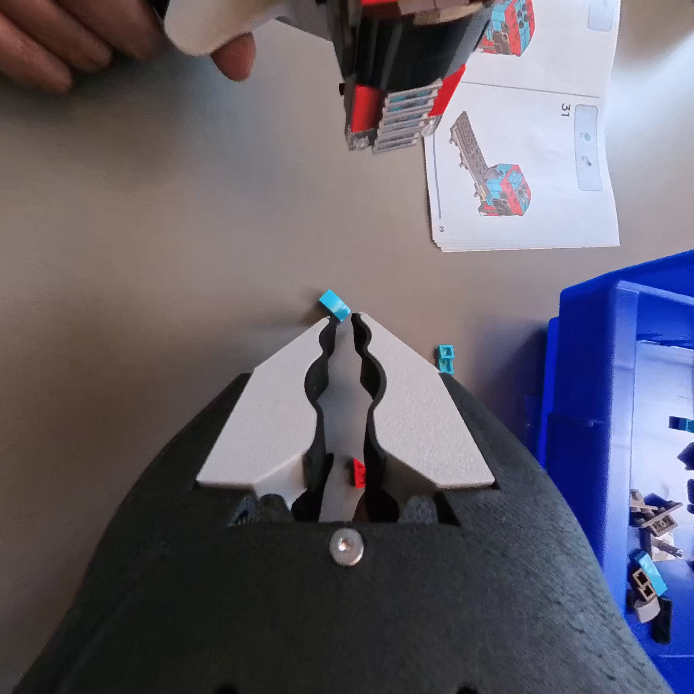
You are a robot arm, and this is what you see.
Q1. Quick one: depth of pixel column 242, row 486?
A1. 6.3 cm

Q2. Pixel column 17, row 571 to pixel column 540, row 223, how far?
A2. 31.8 cm

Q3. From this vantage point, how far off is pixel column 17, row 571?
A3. 12.4 cm

